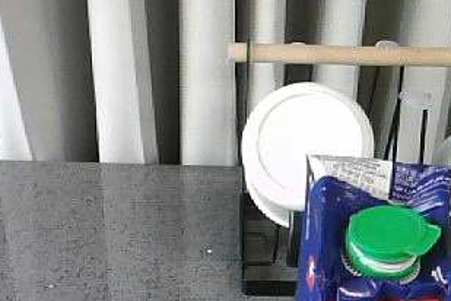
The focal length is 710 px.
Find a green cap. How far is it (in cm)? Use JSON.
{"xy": [388, 234], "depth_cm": 27.7}
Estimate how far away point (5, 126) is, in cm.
69.9
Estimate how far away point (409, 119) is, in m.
0.487
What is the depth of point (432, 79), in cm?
60.6
